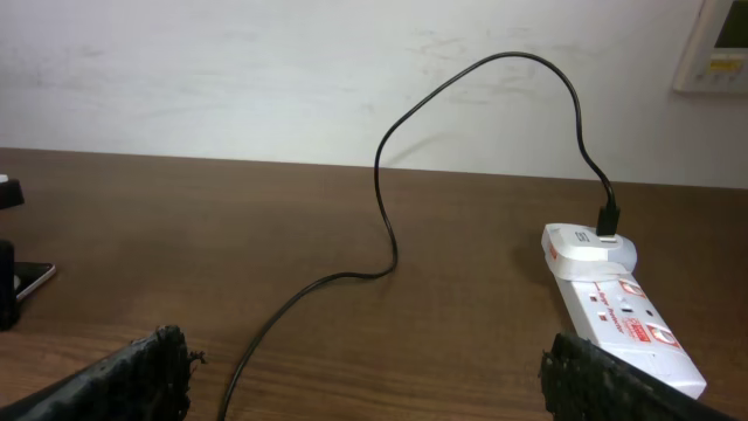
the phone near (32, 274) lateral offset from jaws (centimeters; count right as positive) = -34
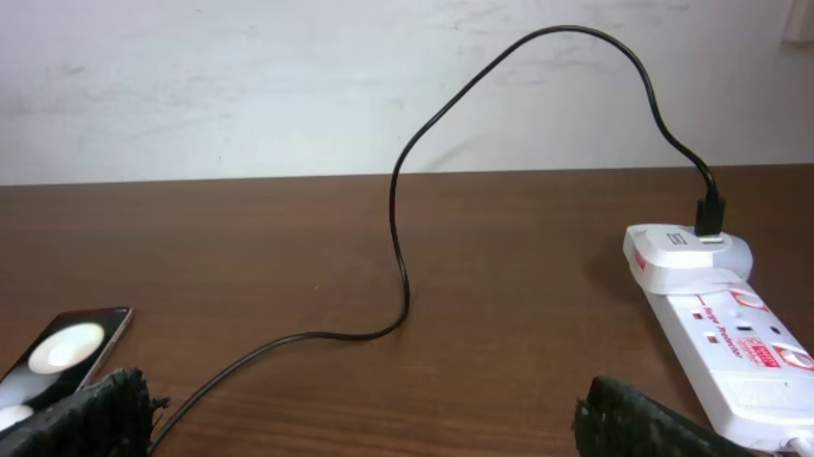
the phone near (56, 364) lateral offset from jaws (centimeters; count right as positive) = -25
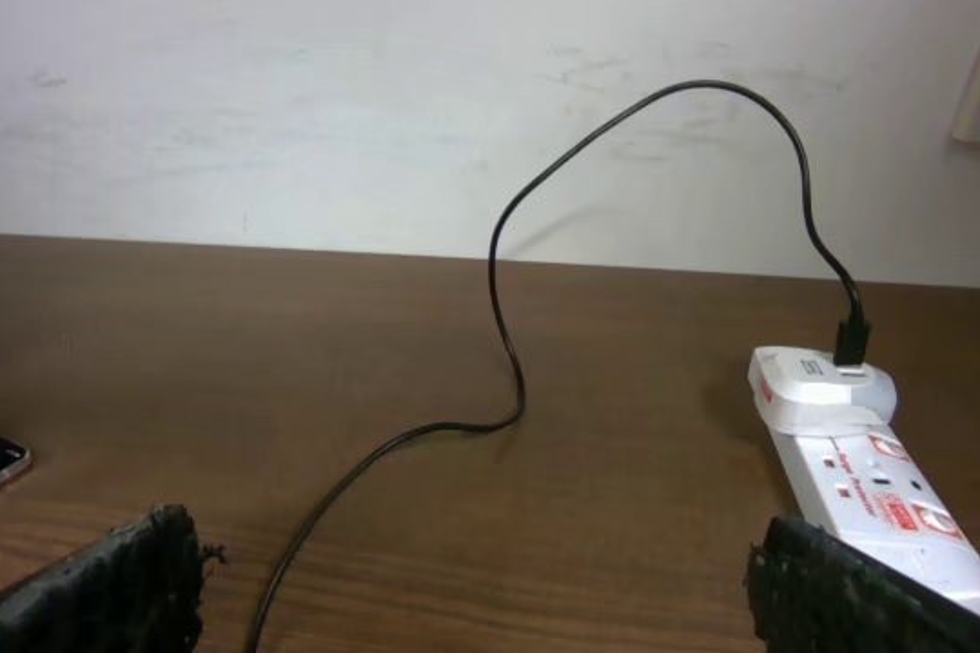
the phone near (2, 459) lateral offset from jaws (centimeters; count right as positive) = -29
